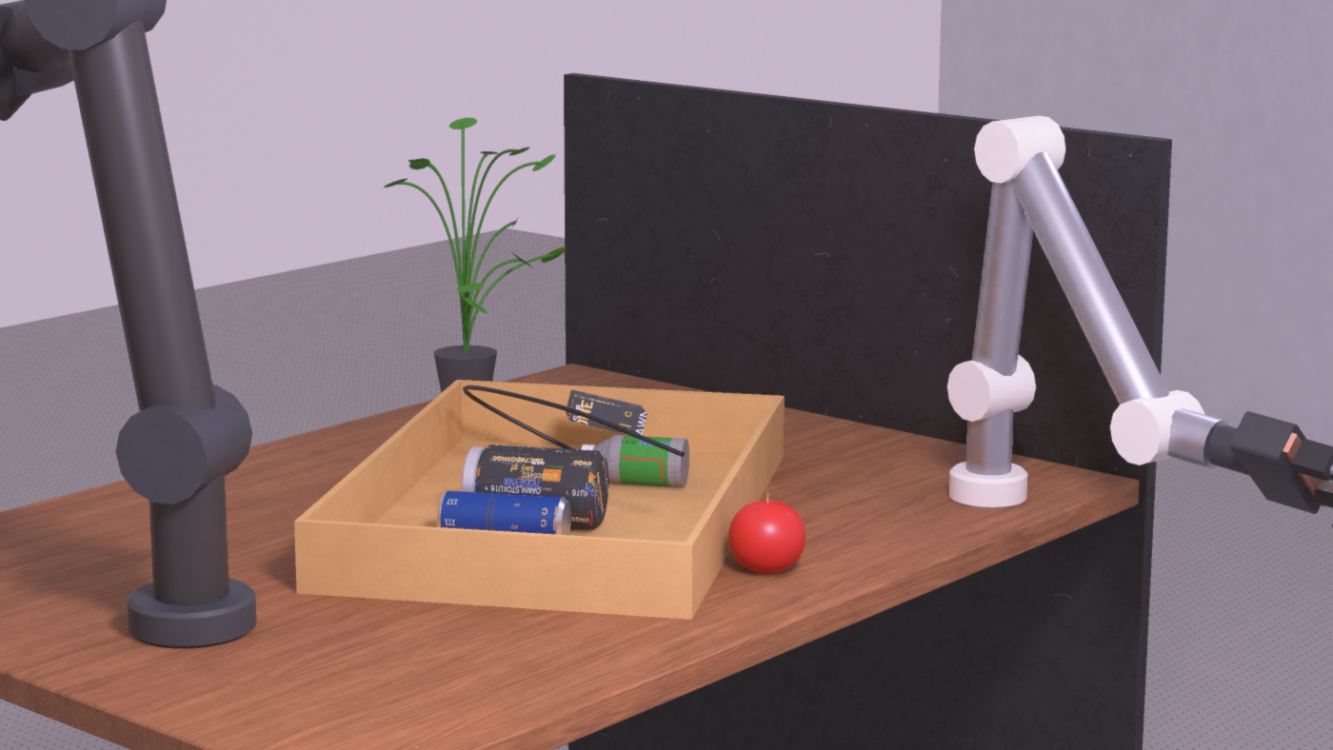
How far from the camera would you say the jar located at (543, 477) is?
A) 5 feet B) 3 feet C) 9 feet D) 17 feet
C)

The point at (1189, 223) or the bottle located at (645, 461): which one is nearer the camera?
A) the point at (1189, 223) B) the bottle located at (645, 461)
B)

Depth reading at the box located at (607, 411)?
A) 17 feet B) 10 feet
B)

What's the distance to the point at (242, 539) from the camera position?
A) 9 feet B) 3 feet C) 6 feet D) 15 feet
A)

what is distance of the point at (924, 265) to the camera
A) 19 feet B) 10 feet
B)

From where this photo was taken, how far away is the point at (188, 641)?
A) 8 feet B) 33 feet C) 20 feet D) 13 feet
A)

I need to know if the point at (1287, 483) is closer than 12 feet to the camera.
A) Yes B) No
A)

